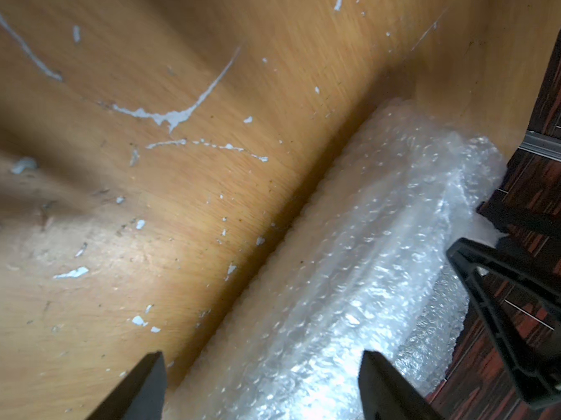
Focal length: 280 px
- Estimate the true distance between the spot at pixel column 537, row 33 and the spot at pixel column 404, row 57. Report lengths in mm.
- About 404 mm.
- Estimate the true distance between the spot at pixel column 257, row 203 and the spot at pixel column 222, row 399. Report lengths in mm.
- About 109 mm.
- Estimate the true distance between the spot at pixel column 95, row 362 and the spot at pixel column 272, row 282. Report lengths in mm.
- About 105 mm.
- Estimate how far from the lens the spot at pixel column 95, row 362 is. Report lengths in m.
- About 0.139 m.
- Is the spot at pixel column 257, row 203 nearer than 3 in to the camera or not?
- No.
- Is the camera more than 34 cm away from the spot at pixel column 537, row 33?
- Yes.
